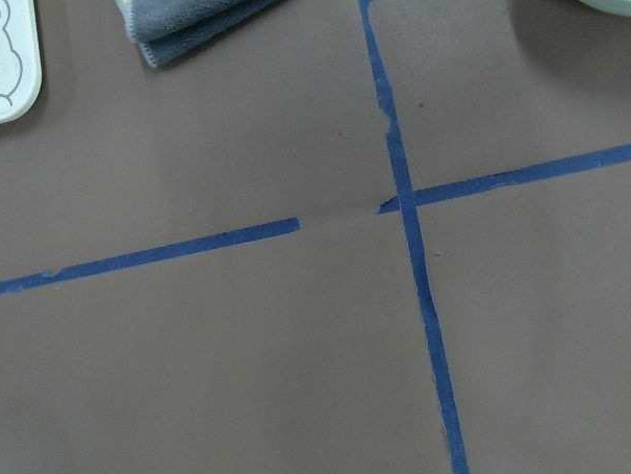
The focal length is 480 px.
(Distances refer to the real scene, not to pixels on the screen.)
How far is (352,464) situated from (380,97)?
240 mm

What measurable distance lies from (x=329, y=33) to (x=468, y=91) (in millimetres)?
98

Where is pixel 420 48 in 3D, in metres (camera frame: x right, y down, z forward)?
(0.067, -0.121, 0.307)

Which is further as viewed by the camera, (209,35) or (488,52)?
(209,35)

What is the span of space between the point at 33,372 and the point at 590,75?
0.435m

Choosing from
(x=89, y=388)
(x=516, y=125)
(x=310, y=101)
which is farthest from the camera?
(x=89, y=388)

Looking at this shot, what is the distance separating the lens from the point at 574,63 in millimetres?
289

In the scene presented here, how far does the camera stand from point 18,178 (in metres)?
0.368

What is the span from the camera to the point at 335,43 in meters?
0.318

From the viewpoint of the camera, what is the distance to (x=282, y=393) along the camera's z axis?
0.326 metres

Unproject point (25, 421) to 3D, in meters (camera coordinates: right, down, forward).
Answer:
(-0.221, 0.140, 0.367)

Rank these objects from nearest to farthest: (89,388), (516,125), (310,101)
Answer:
(516,125) → (310,101) → (89,388)

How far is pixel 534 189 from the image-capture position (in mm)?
293

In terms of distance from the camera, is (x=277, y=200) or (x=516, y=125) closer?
(x=516, y=125)

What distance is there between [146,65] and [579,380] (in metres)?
0.355

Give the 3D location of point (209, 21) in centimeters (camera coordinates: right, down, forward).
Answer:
(-7.2, -14.7, 32.5)

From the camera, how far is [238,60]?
332 mm

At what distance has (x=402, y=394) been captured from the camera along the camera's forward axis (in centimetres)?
31.0

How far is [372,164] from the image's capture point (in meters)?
0.313

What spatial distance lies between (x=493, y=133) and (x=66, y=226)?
0.308m

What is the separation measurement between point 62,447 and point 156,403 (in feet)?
0.282

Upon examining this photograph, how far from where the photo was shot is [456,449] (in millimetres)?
303

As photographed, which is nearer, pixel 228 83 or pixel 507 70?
pixel 507 70
